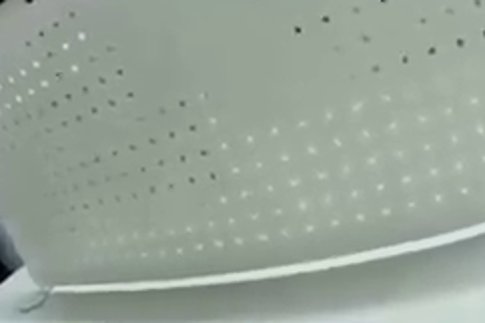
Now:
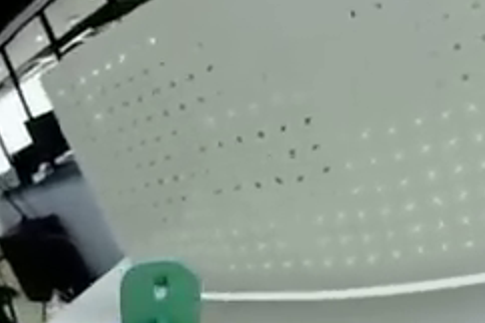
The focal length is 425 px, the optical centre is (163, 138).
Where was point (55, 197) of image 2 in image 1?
out of view
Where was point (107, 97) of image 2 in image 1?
out of view
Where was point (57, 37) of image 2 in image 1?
out of view
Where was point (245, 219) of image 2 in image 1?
[125, 210]
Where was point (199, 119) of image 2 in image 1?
[76, 114]
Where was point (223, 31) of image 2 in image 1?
[92, 29]
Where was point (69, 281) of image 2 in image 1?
out of view
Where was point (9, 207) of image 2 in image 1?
out of view
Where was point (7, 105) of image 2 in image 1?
out of view
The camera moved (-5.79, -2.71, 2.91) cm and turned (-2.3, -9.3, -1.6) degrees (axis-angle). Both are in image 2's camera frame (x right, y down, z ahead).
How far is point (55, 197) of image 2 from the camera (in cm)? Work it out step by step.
Same point in image 1: out of view, so can't triangulate
Depth by eye ≈ 266.6 cm
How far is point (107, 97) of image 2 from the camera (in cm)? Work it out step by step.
Same point in image 1: out of view, so can't triangulate
Depth by eye ≈ 52.1 cm
